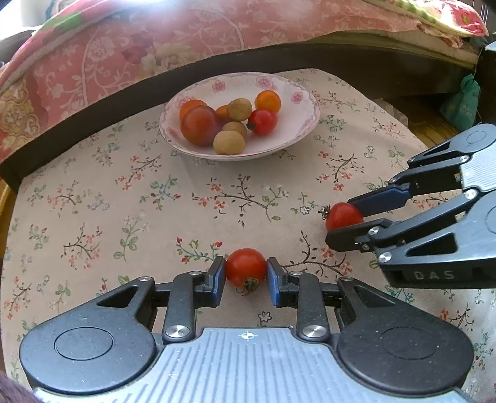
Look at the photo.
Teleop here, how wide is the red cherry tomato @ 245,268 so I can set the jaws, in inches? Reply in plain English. The physical width of the red cherry tomato @ 245,268 comes out to 1.1 in.
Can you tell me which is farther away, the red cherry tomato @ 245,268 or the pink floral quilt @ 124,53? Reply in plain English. Given the red cherry tomato @ 245,268 and the pink floral quilt @ 124,53, the farther one from the lens is the pink floral quilt.
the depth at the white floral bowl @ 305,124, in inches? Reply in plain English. The range from the camera to the white floral bowl @ 305,124 is 9.0 in.
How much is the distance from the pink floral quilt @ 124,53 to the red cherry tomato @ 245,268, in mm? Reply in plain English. A straight line from the pink floral quilt @ 124,53 to the red cherry tomato @ 245,268 would be 320 mm long.
